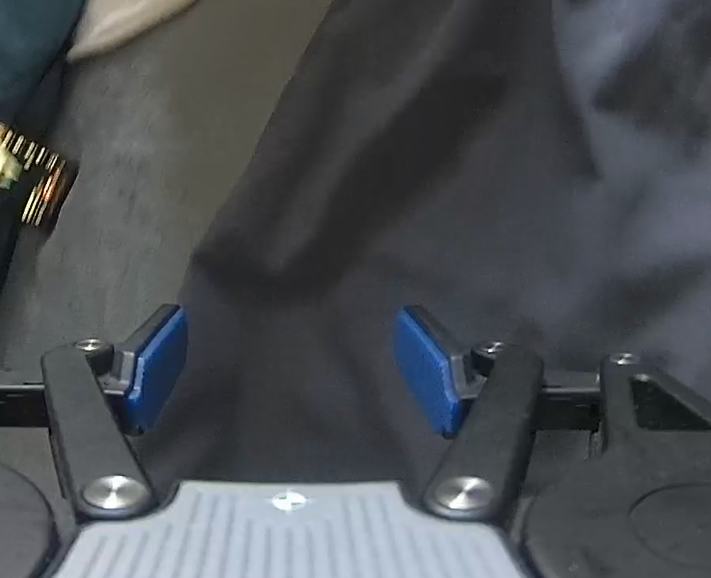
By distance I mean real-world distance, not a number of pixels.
**Question:** Distance of point (611, 512) relative to point (672, 337)?
**Answer:** About 15 cm

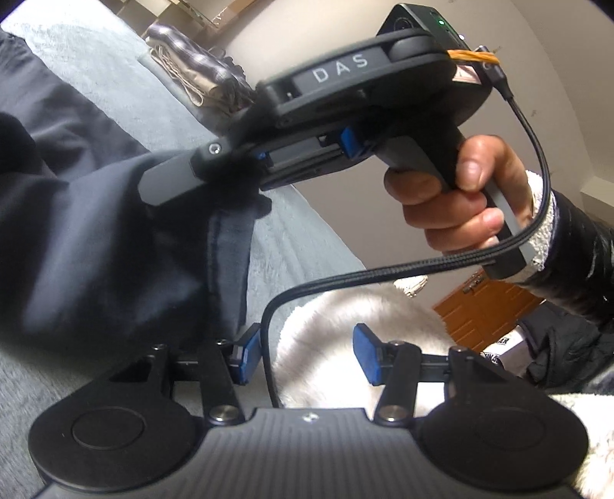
**Question:** Distance of point (306, 267) relative to point (326, 22)?
**Answer:** About 166 cm

